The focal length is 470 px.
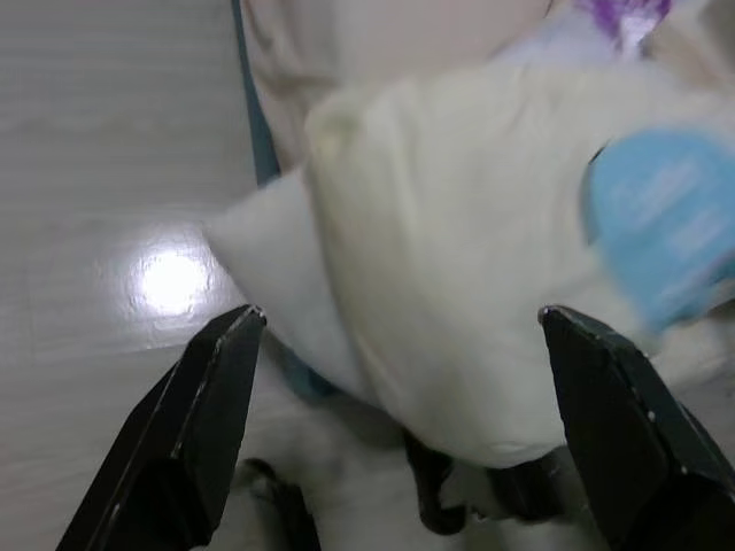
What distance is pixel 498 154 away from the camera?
20.1 cm

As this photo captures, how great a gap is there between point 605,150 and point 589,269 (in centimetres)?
5.1

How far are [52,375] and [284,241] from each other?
0.46 meters

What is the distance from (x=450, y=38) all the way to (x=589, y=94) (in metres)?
0.11

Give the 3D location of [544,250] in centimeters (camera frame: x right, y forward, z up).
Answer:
(7.1, 19.4, 0.9)

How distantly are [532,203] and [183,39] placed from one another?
74.0 cm

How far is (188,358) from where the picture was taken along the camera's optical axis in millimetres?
83

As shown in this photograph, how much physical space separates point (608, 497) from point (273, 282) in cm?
22.4

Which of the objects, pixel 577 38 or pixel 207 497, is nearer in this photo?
pixel 207 497

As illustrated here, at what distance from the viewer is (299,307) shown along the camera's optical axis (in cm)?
27.7

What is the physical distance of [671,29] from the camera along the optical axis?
11.68 inches

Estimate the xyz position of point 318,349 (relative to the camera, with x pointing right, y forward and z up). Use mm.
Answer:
(-34, 291, -48)

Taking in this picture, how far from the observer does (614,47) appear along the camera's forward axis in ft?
0.98

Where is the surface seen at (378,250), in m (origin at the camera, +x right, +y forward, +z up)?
(0.002, 0.207, 0.009)

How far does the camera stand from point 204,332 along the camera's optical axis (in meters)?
0.09

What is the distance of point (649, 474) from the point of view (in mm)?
71

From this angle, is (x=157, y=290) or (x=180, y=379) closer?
(x=180, y=379)

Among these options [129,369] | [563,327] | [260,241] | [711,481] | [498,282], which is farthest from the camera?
[129,369]

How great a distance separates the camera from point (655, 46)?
0.980 ft

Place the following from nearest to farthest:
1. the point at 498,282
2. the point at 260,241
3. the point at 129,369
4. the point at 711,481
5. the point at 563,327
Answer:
the point at 711,481
the point at 563,327
the point at 498,282
the point at 260,241
the point at 129,369

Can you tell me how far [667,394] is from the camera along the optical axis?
7.7cm

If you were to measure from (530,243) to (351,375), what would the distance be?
142mm

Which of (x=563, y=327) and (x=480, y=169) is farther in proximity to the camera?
(x=480, y=169)
